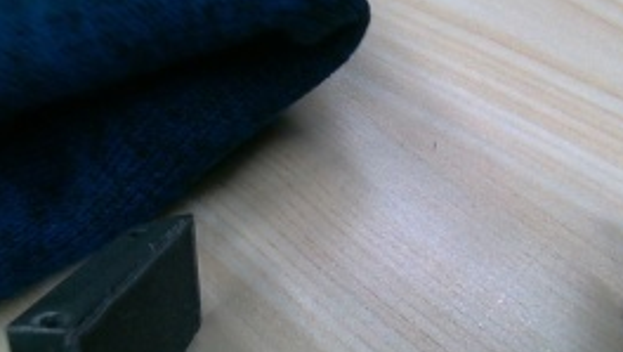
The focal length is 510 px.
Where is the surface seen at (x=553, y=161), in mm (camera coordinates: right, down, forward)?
(56, -3, 114)

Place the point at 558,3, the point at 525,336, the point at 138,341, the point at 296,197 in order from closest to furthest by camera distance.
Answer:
the point at 138,341, the point at 525,336, the point at 296,197, the point at 558,3

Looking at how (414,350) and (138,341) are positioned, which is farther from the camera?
(414,350)

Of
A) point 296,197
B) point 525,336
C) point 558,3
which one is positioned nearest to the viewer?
point 525,336

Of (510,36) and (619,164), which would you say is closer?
(619,164)

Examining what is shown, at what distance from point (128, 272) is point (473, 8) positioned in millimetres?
116

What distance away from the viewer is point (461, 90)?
0.127 metres

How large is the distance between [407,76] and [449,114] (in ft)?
0.051

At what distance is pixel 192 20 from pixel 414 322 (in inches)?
2.94

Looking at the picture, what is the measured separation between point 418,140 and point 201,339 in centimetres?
6.5

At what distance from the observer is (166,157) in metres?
0.116

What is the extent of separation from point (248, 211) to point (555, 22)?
0.319 ft

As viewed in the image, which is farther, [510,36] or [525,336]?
[510,36]

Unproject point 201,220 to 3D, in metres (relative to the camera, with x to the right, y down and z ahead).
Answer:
(-0.024, 0.010, 0.115)

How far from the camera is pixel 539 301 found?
98 mm

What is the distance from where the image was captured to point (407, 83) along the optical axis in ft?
0.425

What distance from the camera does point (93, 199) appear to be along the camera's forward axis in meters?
0.110

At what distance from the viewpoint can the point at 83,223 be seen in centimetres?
10.5

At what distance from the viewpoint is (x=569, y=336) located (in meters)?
0.094

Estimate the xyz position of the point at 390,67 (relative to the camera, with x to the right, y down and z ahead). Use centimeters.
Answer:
(2.1, -2.8, 13.3)

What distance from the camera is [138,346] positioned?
0.226ft

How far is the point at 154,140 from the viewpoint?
11.6 centimetres

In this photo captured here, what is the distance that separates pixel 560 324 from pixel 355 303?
4.1 centimetres
